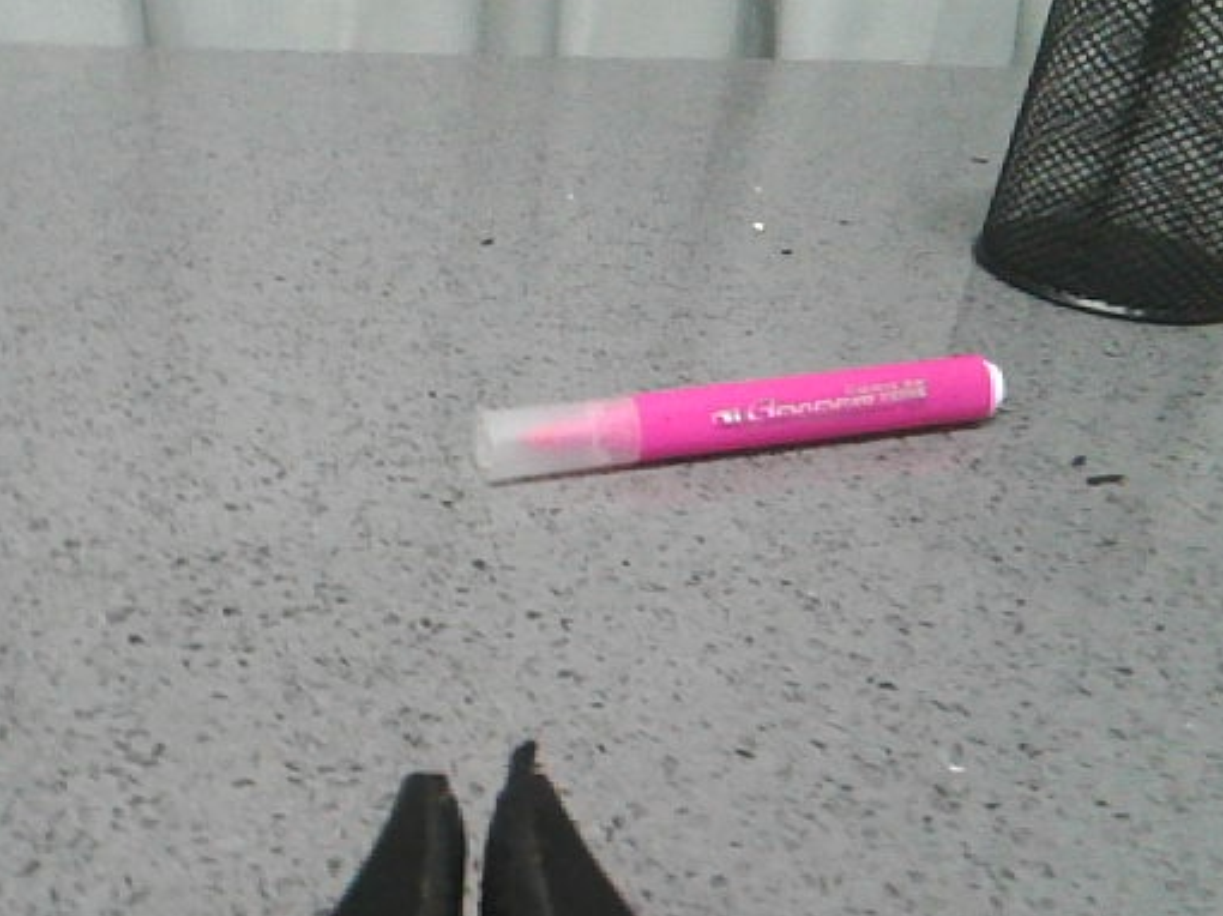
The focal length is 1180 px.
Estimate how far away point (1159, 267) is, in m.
0.336
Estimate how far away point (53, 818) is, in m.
0.175
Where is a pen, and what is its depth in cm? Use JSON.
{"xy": [934, 392], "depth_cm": 27.9}
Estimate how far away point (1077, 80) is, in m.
0.335
